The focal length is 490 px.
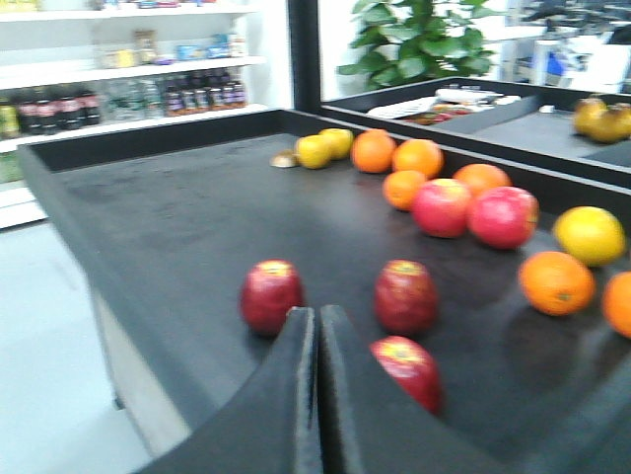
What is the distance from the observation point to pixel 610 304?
0.543 metres

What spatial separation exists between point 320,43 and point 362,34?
1.759 meters

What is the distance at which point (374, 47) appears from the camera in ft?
9.883

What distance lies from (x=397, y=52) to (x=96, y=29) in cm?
172.2

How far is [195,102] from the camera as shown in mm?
2988

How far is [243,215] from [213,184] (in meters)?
0.201

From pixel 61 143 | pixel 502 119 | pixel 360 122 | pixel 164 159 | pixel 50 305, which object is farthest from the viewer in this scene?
pixel 50 305

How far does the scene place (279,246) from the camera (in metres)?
0.776

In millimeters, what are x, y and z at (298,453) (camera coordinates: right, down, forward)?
(-2, 30, 63)

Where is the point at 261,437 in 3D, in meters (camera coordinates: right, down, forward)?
(-0.007, 0.029, 0.066)

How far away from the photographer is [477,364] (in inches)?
20.24

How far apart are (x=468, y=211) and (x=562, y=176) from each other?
223 mm

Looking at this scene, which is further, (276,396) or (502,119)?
(502,119)

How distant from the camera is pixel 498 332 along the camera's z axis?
564 mm

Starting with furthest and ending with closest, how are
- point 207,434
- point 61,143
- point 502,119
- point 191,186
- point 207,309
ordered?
point 502,119 > point 61,143 > point 191,186 > point 207,309 > point 207,434

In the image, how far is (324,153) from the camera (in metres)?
1.128

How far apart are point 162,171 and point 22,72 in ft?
6.796

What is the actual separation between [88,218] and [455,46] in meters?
2.309

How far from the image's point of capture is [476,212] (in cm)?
73.0

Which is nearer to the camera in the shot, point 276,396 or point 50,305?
point 276,396

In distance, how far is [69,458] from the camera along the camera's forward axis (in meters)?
1.224

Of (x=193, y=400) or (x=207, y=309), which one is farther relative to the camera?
(x=207, y=309)

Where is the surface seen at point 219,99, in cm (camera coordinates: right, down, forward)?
(-58.2, -77.0, 306.4)
